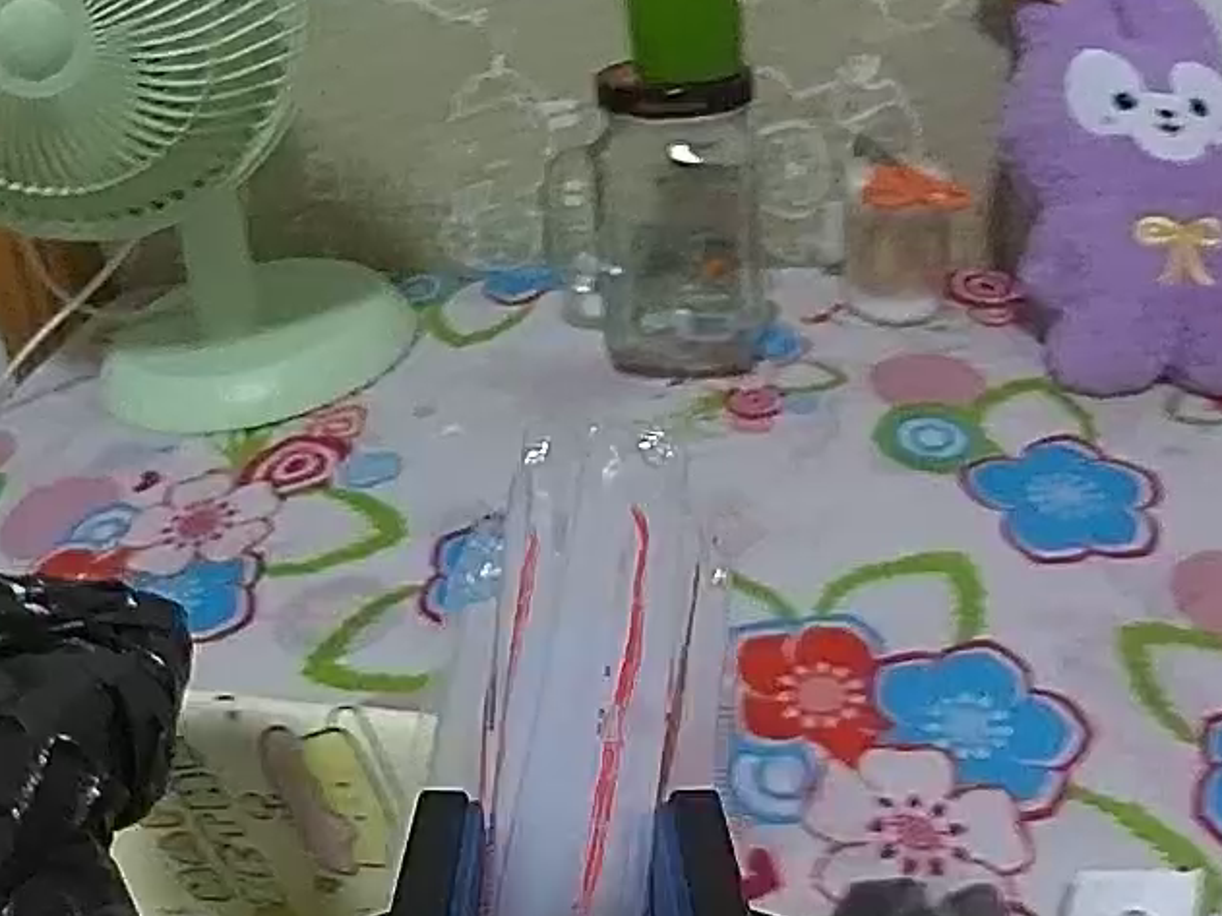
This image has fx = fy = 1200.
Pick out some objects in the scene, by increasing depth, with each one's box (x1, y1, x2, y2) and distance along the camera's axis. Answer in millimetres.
1. small glass jar: [589, 62, 767, 378]; 526 mm
2. small glass jar: [842, 159, 972, 325]; 538 mm

